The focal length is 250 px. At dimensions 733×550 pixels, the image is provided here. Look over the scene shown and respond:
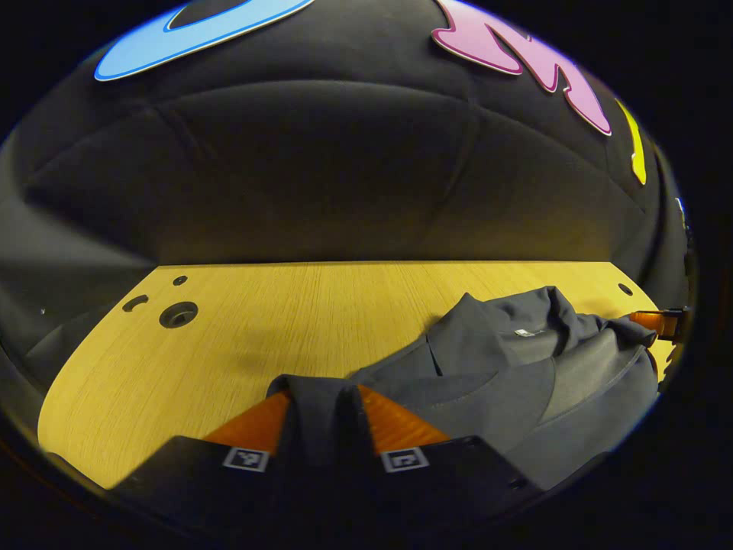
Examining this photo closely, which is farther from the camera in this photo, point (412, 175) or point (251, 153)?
point (412, 175)

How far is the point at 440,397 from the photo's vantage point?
0.507ft

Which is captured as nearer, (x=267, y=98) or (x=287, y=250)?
(x=267, y=98)

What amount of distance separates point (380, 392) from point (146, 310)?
0.990 ft

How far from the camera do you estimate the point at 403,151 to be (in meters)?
0.227

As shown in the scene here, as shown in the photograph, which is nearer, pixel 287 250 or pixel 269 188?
pixel 269 188

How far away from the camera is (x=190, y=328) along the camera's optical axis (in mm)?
206

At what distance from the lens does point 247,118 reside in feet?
0.563

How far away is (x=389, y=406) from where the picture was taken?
0.356ft

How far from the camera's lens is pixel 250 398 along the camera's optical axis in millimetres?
151

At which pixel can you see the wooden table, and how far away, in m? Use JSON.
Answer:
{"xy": [266, 312], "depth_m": 0.243}

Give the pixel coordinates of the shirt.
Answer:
[525,375]

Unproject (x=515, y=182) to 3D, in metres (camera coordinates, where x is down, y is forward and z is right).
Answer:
(-0.136, 0.260, 0.205)

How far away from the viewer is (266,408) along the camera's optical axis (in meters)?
0.097

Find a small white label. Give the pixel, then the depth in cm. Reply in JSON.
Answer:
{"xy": [524, 332], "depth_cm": 22.2}

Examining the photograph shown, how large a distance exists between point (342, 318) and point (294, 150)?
0.203 m

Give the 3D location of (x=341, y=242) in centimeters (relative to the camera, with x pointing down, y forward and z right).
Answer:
(-4.9, 32.1, -3.2)

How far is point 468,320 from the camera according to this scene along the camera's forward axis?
0.726 feet

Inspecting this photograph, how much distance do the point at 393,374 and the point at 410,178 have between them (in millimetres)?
227

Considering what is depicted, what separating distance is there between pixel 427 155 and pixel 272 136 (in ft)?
0.534
